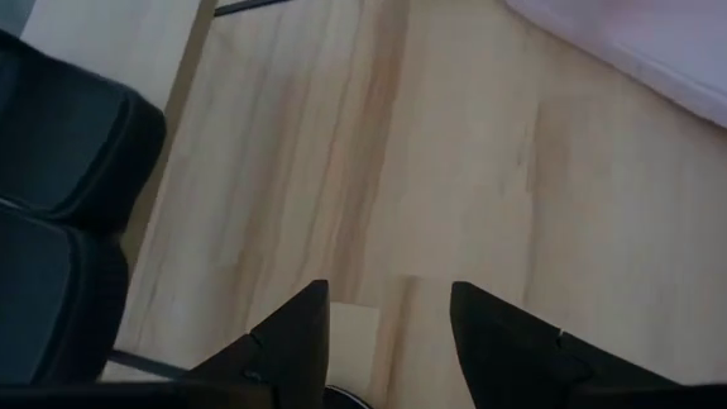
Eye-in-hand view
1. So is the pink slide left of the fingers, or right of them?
Right
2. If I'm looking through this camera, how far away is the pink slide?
265 millimetres
